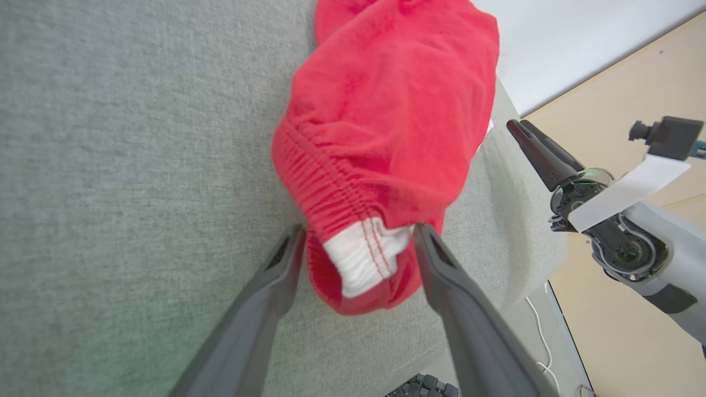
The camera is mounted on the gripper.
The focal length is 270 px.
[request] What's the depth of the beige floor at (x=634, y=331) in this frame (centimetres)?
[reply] Approximately 107.3 centimetres.
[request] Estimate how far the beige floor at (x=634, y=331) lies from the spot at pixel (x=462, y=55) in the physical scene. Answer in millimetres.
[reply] Approximately 1576 millimetres.
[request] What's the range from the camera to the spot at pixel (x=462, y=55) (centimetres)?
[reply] Approximately 14.9 centimetres.
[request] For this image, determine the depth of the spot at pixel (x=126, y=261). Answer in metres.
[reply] Approximately 0.084 metres.
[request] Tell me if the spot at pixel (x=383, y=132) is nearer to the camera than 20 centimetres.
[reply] Yes.
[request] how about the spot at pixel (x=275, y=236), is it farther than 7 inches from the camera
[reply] No.
